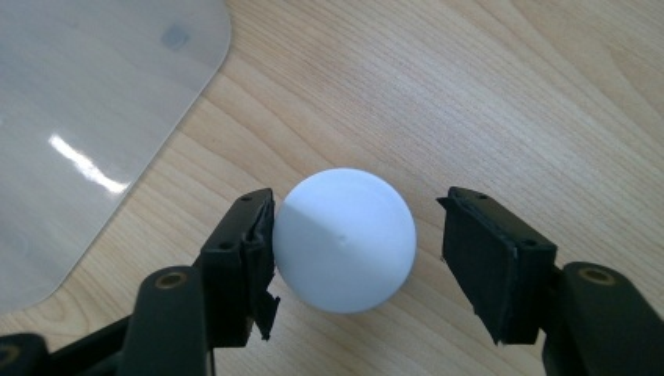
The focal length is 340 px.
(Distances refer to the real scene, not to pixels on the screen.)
Distance (pixel column 537, row 160, pixel column 180, row 220):
15.8 cm.
straight-line distance pixel column 241, row 121 to pixel column 190, row 143:
2.6 cm.
pixel column 514, row 36 camera distance:
15.0 cm.
pixel column 190, row 143 observed depth:
15.5 cm.
pixel column 180, row 220 distance from viewpoint:
15.2 cm.
estimated depth of pixel column 241, row 121:
15.4 cm.
